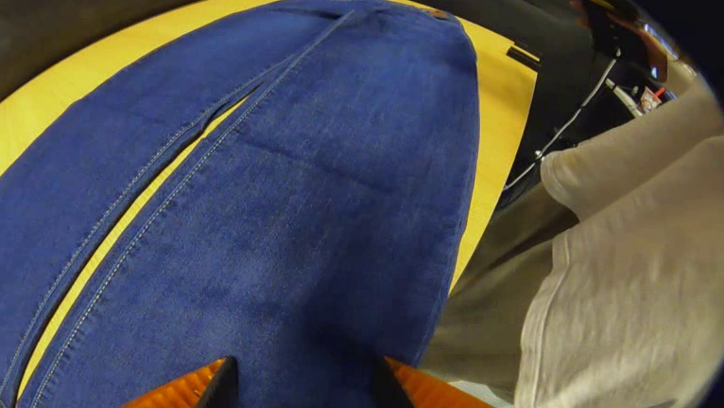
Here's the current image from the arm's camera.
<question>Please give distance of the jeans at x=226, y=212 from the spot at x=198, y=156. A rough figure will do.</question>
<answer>Estimated: 6 cm.</answer>
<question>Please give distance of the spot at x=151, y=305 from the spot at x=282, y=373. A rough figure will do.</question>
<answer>Estimated: 8 cm.</answer>
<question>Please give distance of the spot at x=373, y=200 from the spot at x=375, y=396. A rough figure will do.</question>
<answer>Estimated: 12 cm.</answer>
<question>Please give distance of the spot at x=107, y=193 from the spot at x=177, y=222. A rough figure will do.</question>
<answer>Estimated: 7 cm.</answer>
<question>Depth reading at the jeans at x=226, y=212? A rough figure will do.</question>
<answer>It's about 16 cm away.</answer>
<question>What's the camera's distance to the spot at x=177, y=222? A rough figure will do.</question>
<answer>Looks like 15 cm.</answer>
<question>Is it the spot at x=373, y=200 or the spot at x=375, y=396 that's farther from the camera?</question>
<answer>The farther one is the spot at x=373, y=200.</answer>
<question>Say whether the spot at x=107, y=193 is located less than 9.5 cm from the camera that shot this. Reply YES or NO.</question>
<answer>NO</answer>
